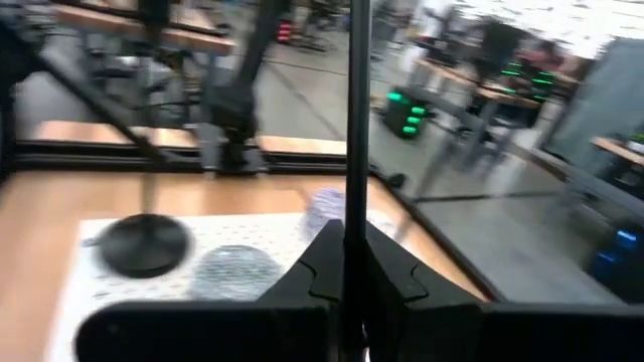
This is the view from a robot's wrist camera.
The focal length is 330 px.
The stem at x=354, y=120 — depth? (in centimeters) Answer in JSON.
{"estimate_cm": 9.2}
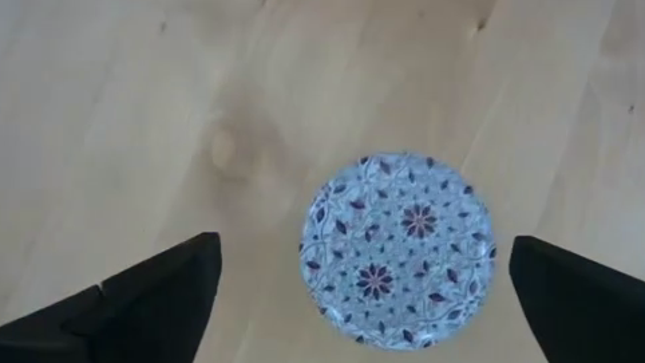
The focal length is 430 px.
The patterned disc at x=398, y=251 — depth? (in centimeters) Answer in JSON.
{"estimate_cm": 13.6}
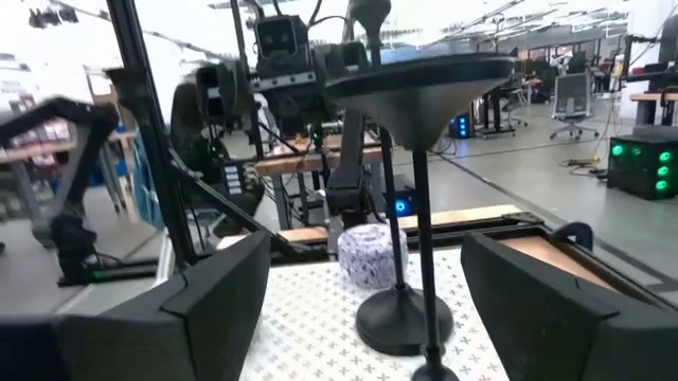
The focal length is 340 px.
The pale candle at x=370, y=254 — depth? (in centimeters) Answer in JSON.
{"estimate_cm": 28.0}
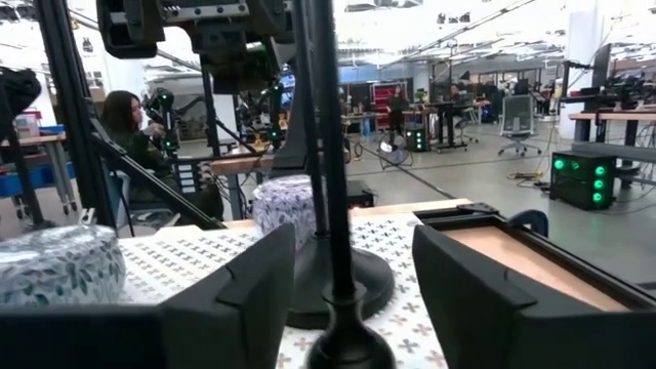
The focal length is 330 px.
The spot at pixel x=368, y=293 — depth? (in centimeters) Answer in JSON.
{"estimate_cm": 14.6}
